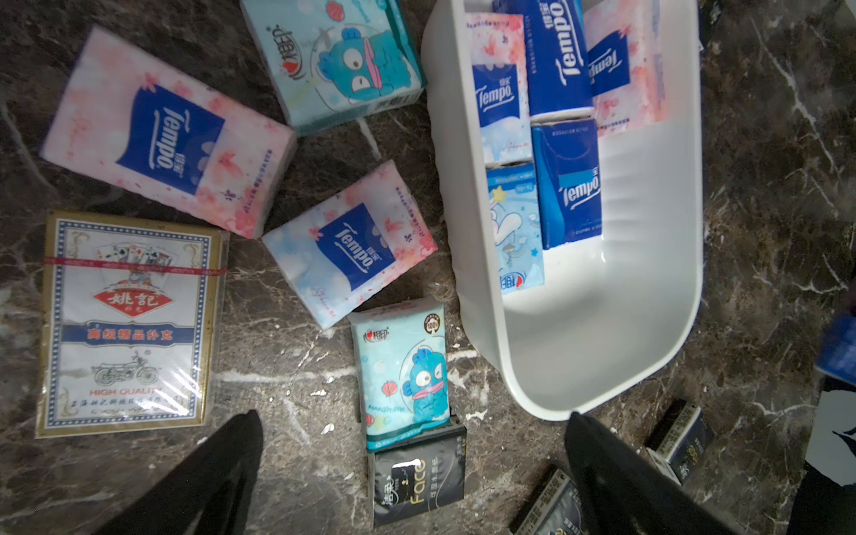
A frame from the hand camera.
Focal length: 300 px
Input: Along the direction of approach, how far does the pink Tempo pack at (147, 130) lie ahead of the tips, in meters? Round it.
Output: 0.06 m
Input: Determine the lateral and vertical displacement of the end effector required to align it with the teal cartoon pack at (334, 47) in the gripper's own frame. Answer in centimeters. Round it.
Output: Left: 4 cm, up: 11 cm
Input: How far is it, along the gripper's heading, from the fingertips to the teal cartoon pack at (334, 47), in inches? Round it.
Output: 4 in
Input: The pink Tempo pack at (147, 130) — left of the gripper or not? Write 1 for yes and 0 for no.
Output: 1
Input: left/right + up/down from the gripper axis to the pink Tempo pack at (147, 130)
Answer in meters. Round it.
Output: Left: 0.11 m, up: 0.08 m
